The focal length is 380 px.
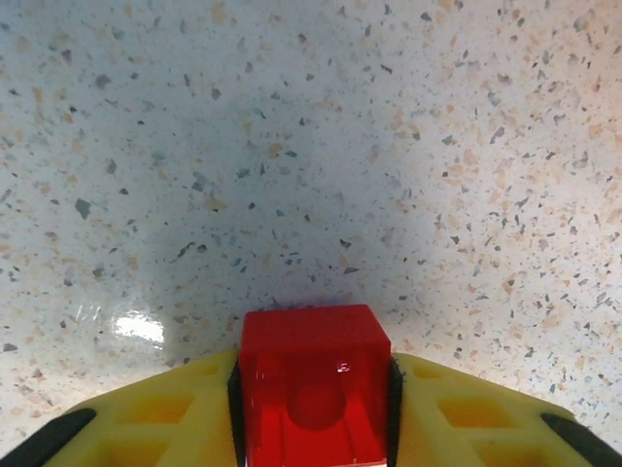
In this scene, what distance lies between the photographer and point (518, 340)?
0.375 ft

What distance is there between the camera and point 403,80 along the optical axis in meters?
0.092

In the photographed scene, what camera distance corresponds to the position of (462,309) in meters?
0.109

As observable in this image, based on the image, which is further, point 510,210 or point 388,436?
point 510,210

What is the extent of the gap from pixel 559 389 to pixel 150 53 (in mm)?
152

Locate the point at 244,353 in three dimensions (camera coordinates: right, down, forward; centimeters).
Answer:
(-1.4, 2.5, 7.7)

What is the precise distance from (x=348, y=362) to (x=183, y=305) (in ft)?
0.146

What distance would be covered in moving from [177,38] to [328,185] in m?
0.047

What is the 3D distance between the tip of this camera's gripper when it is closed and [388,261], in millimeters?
34

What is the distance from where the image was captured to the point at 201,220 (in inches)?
3.62

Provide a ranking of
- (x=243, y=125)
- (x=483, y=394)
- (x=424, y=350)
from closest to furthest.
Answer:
(x=483, y=394) < (x=243, y=125) < (x=424, y=350)

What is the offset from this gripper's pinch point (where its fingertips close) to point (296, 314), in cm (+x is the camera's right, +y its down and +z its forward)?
(-0.5, -1.4, 0.2)

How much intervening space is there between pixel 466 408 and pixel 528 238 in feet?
0.194

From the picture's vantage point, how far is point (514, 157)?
101 mm

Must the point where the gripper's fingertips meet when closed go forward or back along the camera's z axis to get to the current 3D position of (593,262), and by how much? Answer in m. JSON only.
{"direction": "forward", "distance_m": 0.019}

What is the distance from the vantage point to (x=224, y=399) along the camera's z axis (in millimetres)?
66

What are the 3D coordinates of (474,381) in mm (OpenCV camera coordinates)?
(31, 28, 72)

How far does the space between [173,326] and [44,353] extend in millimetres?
32

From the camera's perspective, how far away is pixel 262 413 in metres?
0.077

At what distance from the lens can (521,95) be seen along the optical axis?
0.319 ft

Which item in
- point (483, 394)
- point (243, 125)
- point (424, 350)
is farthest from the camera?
point (424, 350)

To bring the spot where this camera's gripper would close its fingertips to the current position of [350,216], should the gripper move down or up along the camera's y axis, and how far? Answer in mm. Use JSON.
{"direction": "up", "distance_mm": 38}

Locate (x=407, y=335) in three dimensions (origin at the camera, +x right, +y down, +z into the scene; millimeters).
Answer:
(28, 29, 108)

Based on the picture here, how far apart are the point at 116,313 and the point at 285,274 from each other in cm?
4.3

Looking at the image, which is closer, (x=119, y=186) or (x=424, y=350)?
(x=119, y=186)

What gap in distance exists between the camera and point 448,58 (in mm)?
92
